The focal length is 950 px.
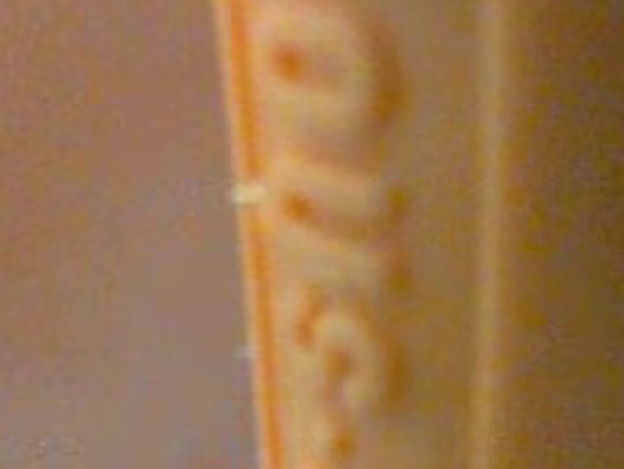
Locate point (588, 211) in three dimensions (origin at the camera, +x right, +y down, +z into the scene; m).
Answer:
(0.014, -0.001, 0.047)

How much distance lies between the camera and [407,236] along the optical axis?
0.172 ft

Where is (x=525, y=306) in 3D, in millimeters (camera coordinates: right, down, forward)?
(11, 4, 49)

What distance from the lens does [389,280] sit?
0.177 feet

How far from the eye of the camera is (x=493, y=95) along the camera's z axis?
0.155 feet

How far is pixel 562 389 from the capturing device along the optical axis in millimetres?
50

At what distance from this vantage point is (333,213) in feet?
0.181

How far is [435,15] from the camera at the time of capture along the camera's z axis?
48 mm

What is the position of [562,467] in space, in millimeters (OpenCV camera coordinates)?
(14, 13, 51)

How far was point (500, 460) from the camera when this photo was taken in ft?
0.172

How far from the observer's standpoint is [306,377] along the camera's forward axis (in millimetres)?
60

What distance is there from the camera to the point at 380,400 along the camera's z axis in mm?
57
